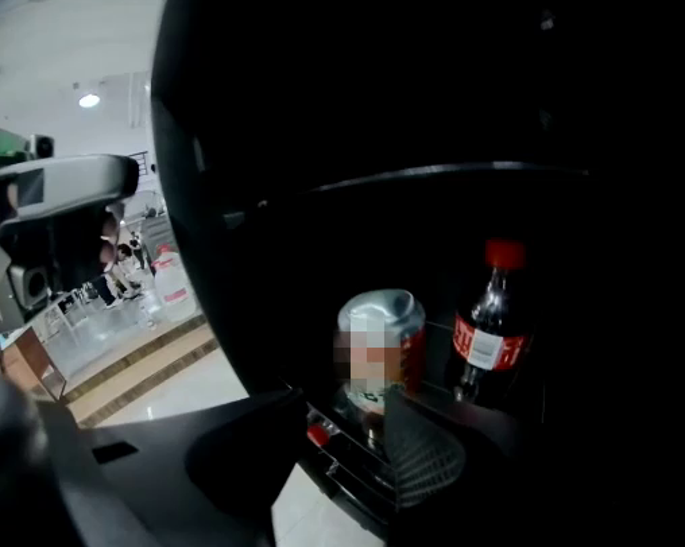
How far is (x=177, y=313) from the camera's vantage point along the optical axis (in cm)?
142.5

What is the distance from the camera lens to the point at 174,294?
1.426 meters

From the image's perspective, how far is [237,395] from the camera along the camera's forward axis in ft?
3.170

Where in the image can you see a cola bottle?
(492, 326)

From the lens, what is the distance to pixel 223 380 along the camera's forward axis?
105.6 cm

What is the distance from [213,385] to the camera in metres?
1.007

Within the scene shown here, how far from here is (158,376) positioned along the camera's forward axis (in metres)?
0.970

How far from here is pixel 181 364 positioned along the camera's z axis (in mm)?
1103
